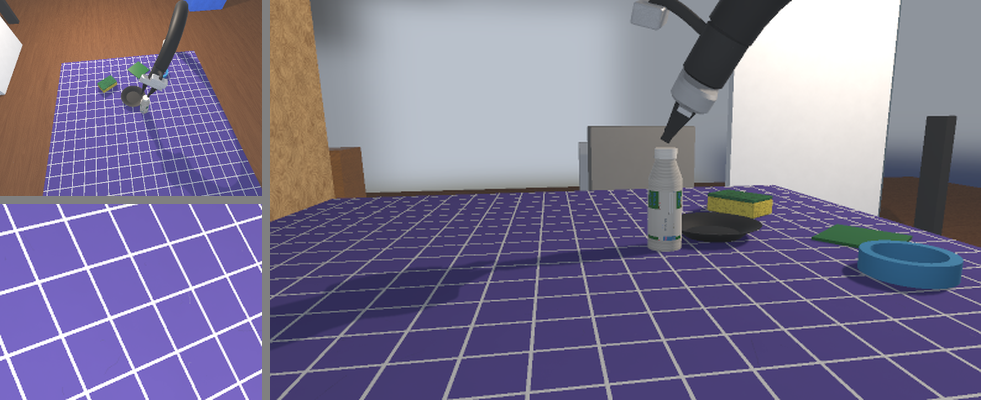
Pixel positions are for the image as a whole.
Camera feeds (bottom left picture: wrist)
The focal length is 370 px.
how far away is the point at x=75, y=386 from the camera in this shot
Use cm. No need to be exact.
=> 30 cm
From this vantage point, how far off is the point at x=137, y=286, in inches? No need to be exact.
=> 14 in
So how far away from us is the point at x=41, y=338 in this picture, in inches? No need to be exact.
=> 12 in
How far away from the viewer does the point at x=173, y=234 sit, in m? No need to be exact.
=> 0.42 m
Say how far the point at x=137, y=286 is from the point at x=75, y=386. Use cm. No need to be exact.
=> 12 cm
